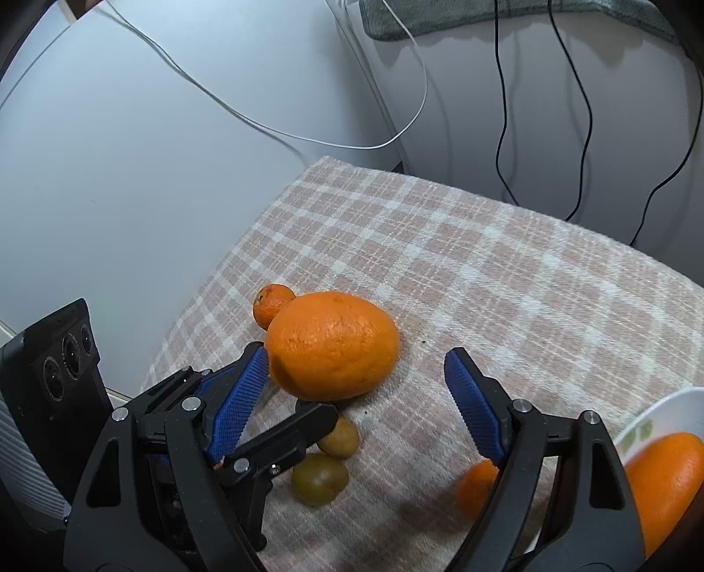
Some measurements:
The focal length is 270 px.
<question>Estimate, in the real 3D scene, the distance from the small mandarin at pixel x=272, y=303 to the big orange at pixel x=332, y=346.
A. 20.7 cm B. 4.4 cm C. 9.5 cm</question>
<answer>C. 9.5 cm</answer>
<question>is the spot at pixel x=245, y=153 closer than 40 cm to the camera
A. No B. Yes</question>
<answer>B. Yes</answer>
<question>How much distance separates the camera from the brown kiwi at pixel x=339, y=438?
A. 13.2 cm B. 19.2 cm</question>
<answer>A. 13.2 cm</answer>
